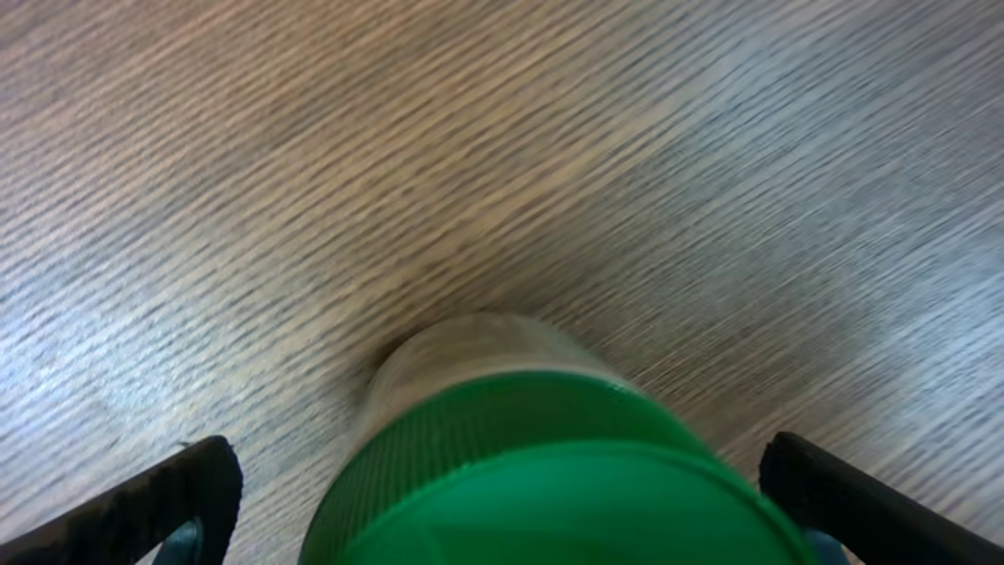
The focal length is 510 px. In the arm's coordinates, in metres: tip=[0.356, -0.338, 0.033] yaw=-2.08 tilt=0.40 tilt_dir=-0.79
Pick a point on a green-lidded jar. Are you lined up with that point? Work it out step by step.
Green-lidded jar: pixel (521, 465)
Where the gripper would land: (481, 396)
Offset right in the picture ≈ -0.002 m
Offset up in the picture ≈ 0.018 m (measured parallel to the ground, though from here the point appears below the landing spot)
Picture right, in the arm's axes = (cos(yaw), sin(yaw)) = (cos(-2.08), sin(-2.08)) = (-0.487, -0.873)
Picture up, in the arm's axes = (-sin(yaw), cos(yaw)) = (0.873, -0.487)
Move = offset right * picture right + offset up * picture up = -0.002 * (-0.487, -0.873) + 0.018 * (0.873, -0.487) = (0.017, -0.007) m
Target = tip + move = (0.356, -0.338) + (0.017, -0.007) = (0.373, -0.345) m
Distance to move = sqrt(0.017^2 + (-0.007)^2) = 0.018 m
Lined up (within 0.02 m)? 0.018 < 0.02, so yes
